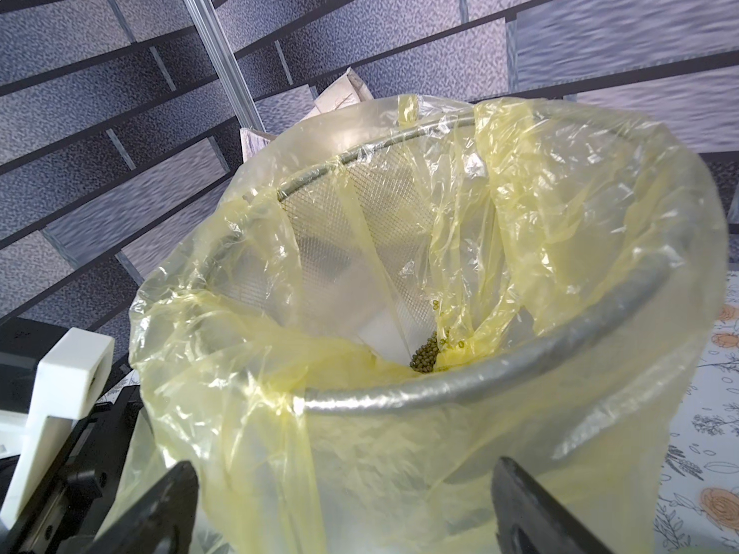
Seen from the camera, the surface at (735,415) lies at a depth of thirty-two centimetres.
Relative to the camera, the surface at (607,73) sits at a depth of forty-three centimetres.
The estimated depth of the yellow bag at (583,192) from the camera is nineteen centimetres.
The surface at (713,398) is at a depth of thirty-three centimetres.
